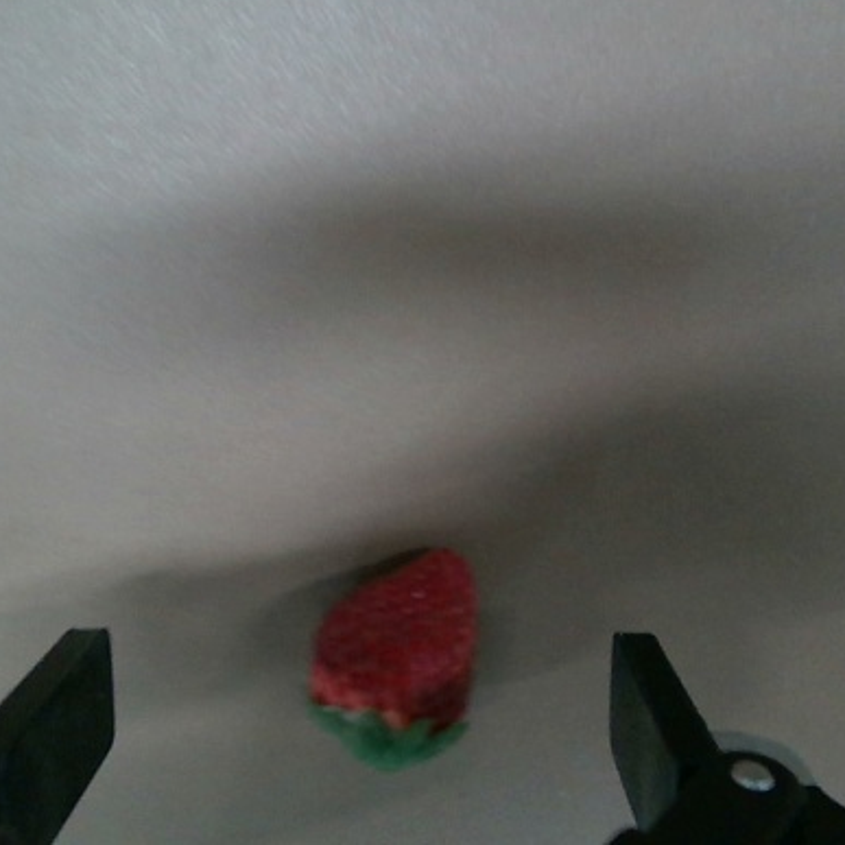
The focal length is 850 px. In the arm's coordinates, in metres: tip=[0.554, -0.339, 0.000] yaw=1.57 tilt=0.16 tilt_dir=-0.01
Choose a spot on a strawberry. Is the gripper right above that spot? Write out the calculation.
Strawberry: at (394, 647)
Where the gripper would land: (364, 650)
Gap right in the image ≈ 0.006 m
Gap up in the image ≈ 0.010 m
Image right, in the arm's axes = (cos(yaw), sin(yaw)) = (cos(1.57), sin(1.57)) = (0.001, 1.000)
Image up, in the arm's axes = (-sin(yaw), cos(yaw)) = (-1.000, 0.001)
Move = gap right × image right + gap up × image up = 0.006 × (0.001, 1.000) + 0.010 × (-1.000, 0.001) = (-0.010, 0.006) m
Goal = tip + move = (0.554, -0.339) + (-0.010, 0.006) = (0.544, -0.333) m
Distance to move = √((-0.010)² + 0.006²) = 0.012 m
Lined up (within 0.02 m)? 0.012 < 0.02, so yes
